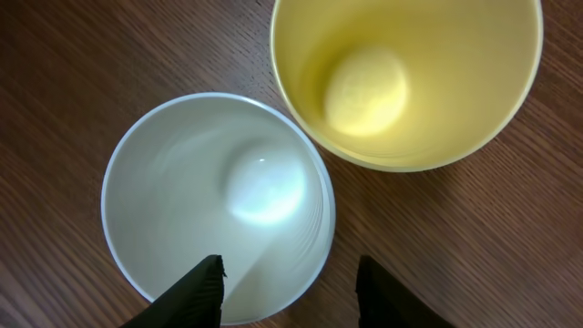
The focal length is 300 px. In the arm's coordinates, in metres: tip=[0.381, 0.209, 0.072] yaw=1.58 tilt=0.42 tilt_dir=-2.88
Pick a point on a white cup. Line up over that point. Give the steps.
White cup: pixel (219, 205)
Where the gripper would land: (304, 217)
Gap right in the image ≈ -0.049 m
Gap up in the image ≈ 0.005 m
Image right, in the arm's axes = (cos(yaw), sin(yaw)) = (cos(1.58), sin(1.58)) = (-0.009, 1.000)
Image up, in the arm's axes = (-sin(yaw), cos(yaw)) = (-1.000, -0.009)
Move = gap right × image right + gap up × image up = -0.049 × (-0.009, 1.000) + 0.005 × (-1.000, -0.009) = (-0.005, -0.049) m
Goal = tip + move = (0.381, 0.209) + (-0.005, -0.049) = (0.376, 0.160) m
Distance to move = √((-0.005)² + (-0.049)²) = 0.049 m
Already lined up (within 0.02 m)? 0.049 ≥ 0.02, so no
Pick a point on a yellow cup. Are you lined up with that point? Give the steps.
Yellow cup: pixel (406, 82)
Where the gripper would land: (304, 217)
Gap right in the image ≈ 0.056 m
Gap up in the image ≈ 0.076 m
Image right, in the arm's axes = (cos(yaw), sin(yaw)) = (cos(1.58), sin(1.58)) = (-0.009, 1.000)
Image up, in the arm's axes = (-sin(yaw), cos(yaw)) = (-1.000, -0.009)
Move = gap right × image right + gap up × image up = 0.056 × (-0.009, 1.000) + 0.076 × (-1.000, -0.009) = (-0.077, 0.055) m
Goal = tip + move = (0.381, 0.209) + (-0.077, 0.055) = (0.304, 0.264) m
Distance to move = √((-0.077)² + 0.055²) = 0.095 m
Lined up (within 0.02 m)? 0.095 ≥ 0.02, so no
